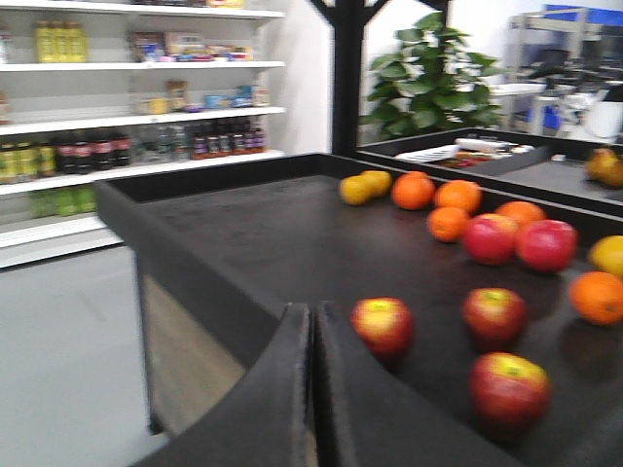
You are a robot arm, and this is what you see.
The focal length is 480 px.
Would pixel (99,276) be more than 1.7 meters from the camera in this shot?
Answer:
yes
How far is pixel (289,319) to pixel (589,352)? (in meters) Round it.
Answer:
0.64 meters
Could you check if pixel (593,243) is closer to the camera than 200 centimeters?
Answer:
yes
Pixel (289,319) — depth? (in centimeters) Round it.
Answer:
11 centimeters
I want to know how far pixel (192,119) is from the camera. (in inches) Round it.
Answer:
118 inches
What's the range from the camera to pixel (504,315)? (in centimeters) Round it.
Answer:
58 centimeters
